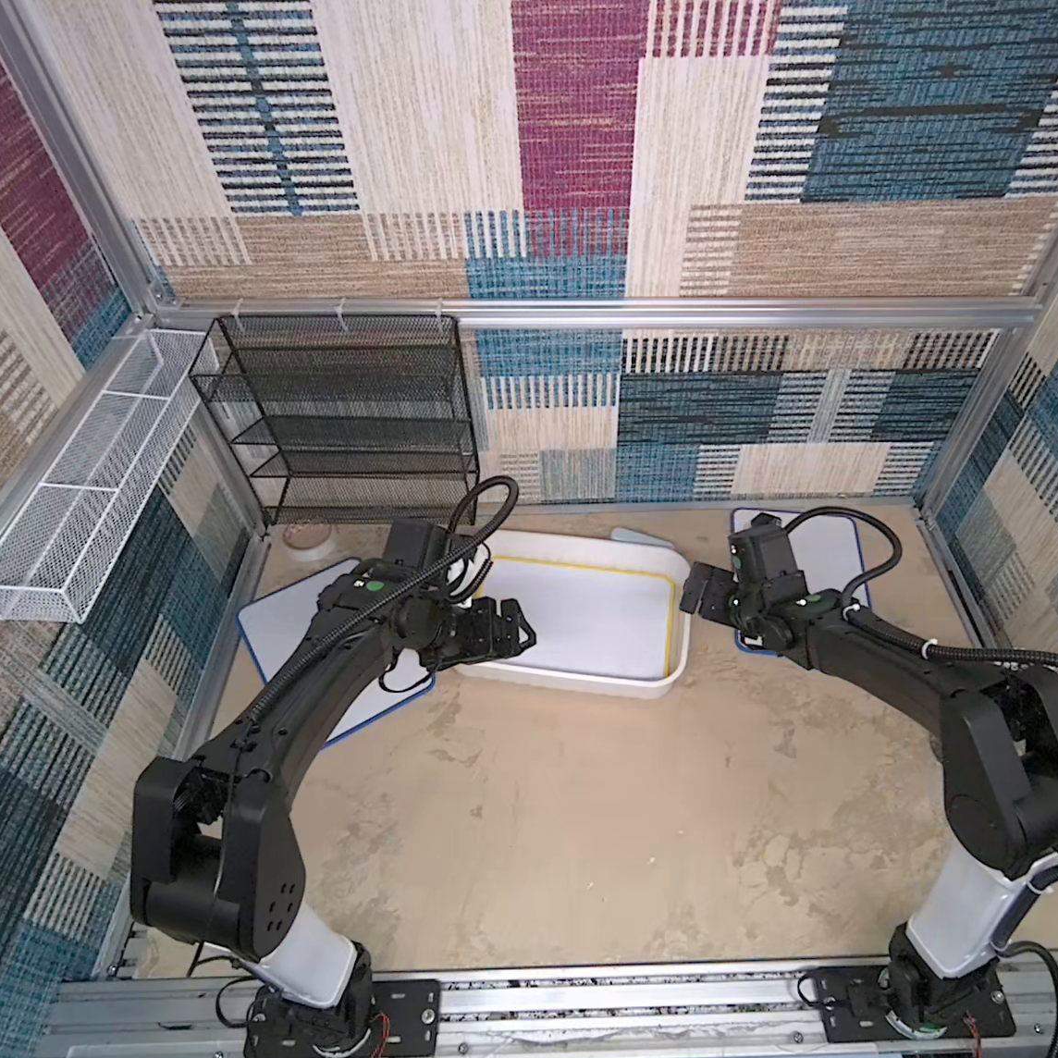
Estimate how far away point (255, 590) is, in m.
1.143
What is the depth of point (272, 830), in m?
0.441
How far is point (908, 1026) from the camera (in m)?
0.726
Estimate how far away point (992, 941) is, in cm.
59.8
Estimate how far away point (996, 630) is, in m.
1.104
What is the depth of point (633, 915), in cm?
81.5
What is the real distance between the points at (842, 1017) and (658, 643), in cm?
49.5
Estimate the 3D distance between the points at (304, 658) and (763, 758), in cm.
63.3
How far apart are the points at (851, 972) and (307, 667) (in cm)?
66.9
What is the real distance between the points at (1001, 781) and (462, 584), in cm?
50.4
